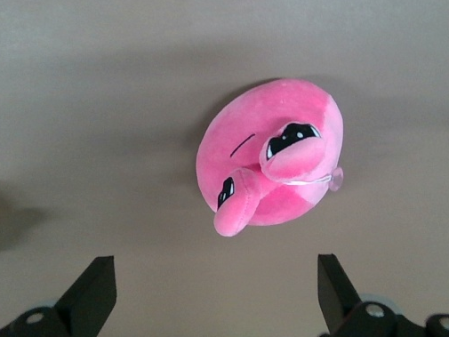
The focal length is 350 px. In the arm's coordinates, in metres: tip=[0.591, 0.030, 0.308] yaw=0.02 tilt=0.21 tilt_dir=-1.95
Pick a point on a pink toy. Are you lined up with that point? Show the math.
Pink toy: at (269, 148)
Where the gripper would land: (242, 131)
Gap right in the image ≈ 0.027 m
Gap up in the image ≈ 0.003 m
Image right, in the arm's axes = (cos(yaw), sin(yaw)) = (cos(0.02), sin(0.02)) = (1.000, 0.020)
Image up, in the arm's axes = (-sin(yaw), cos(yaw)) = (-0.020, 1.000)
Move = gap right × image right + gap up × image up = 0.027 × (1.000, 0.020) + 0.003 × (-0.020, 1.000) = (0.027, 0.004) m
Goal = tip + move = (0.591, 0.030) + (0.027, 0.004) = (0.618, 0.034) m
Distance to move = √(0.027² + 0.004²) = 0.027 m
Lined up (within 0.02 m)? 0.027 ≥ 0.02, so no
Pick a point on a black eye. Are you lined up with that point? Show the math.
Black eye: at (228, 188)
Where the gripper would land: (242, 131)
Gap right in the image ≈ -0.009 m
Gap up in the image ≈ -0.034 m
Image right, in the arm's axes = (cos(yaw), sin(yaw)) = (cos(0.02), sin(0.02)) = (1.000, 0.020)
Image up, in the arm's axes = (-sin(yaw), cos(yaw)) = (-0.020, 1.000)
Move = gap right × image right + gap up × image up = -0.009 × (1.000, 0.020) + (-0.034) × (-0.020, 1.000) = (-0.008, -0.034) m
Goal = tip + move = (0.591, 0.030) + (-0.008, -0.034) = (0.583, -0.004) m
Distance to move = √((-0.008)² + (-0.034)²) = 0.035 m
Lined up (within 0.02 m)? 0.035 ≥ 0.02, so no
